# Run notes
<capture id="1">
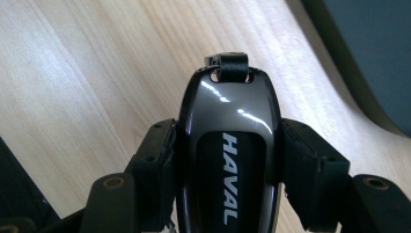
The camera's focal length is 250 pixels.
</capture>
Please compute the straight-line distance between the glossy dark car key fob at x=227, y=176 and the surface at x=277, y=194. 0.7 in.
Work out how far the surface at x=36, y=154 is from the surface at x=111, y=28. 4.9 in.
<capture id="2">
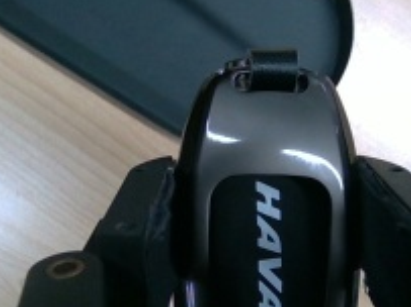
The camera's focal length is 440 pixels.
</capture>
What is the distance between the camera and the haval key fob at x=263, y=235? 3.3 in.
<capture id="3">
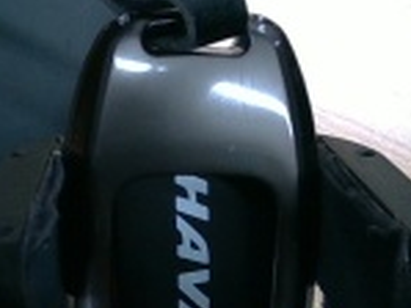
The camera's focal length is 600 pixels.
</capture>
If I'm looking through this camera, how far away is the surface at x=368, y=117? 11.6 in.
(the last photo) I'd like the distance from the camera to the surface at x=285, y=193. 3.5 in.
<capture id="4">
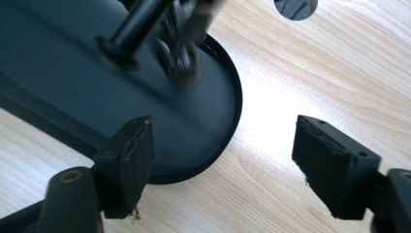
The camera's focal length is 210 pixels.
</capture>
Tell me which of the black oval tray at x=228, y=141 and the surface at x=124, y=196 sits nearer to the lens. The surface at x=124, y=196.
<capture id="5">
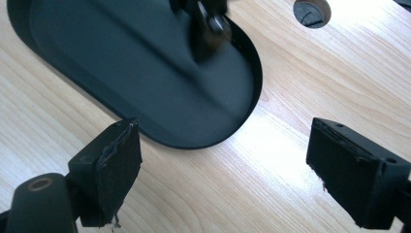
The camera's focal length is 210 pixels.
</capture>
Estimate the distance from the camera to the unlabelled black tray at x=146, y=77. 9.6 in.
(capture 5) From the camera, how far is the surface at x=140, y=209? 8.8 in.
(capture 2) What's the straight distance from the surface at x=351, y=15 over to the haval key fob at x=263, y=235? 10.0 in.
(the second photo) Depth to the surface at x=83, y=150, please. 12.8 in.
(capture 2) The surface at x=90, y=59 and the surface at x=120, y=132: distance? 2.2 in.
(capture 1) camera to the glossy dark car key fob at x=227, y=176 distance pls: 3.3 in.
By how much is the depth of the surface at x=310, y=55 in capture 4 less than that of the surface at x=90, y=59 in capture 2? 3.5 in.
